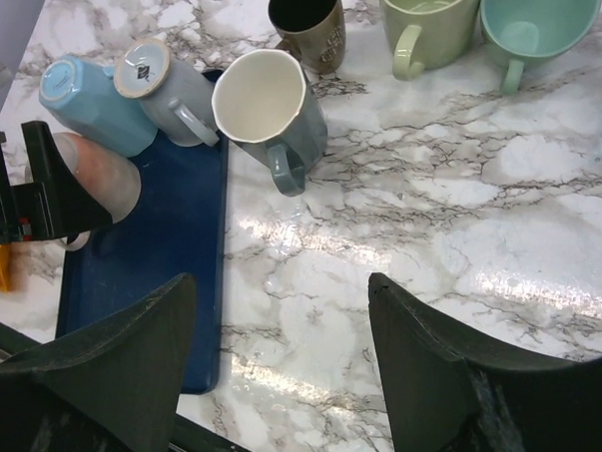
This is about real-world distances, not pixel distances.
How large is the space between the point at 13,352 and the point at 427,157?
0.55m

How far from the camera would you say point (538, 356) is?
0.241ft

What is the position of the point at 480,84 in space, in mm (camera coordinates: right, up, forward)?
(172, 136, 376)

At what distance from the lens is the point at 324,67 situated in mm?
411

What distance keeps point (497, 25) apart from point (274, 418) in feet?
1.39

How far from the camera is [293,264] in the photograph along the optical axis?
39.5 centimetres

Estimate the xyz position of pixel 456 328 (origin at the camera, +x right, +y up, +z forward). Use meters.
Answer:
(0.036, -0.024, 0.090)

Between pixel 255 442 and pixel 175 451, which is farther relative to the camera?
pixel 175 451

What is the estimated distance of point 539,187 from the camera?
341 mm

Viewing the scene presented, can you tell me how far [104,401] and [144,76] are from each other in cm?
38.4

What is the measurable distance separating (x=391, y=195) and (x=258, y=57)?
174mm

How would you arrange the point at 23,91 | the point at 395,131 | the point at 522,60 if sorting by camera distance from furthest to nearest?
the point at 23,91
the point at 395,131
the point at 522,60

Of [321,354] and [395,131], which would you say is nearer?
[321,354]

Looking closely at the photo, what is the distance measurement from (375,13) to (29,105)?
50.7 cm

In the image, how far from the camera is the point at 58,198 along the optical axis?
340mm

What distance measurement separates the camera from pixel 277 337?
1.261ft

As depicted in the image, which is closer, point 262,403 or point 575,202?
point 575,202

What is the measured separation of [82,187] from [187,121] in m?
0.12

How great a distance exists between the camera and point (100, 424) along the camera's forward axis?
0.07m

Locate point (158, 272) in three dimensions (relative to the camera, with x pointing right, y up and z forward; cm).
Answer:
(-16.2, -5.3, 44.0)

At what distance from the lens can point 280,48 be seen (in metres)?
0.37

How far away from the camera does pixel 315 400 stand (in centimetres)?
36.0

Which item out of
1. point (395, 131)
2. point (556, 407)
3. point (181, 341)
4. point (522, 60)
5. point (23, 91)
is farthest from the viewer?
point (23, 91)
